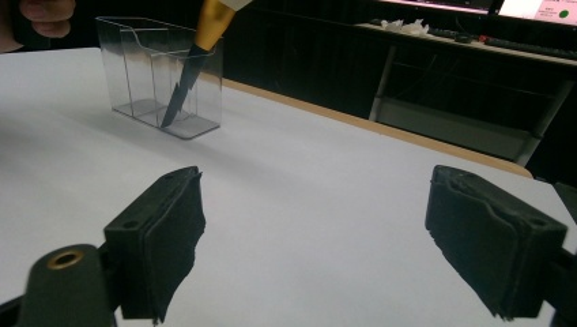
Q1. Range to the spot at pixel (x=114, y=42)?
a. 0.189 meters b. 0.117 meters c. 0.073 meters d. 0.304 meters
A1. d

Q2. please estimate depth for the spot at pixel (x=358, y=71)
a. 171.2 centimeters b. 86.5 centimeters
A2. a

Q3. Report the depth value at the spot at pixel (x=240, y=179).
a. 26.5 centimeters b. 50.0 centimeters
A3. a

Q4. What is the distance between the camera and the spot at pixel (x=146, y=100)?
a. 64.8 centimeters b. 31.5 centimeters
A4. b

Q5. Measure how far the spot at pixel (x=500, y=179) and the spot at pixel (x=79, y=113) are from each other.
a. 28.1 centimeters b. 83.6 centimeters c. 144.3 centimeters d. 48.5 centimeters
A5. d

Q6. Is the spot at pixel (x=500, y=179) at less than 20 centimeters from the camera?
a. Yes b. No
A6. b

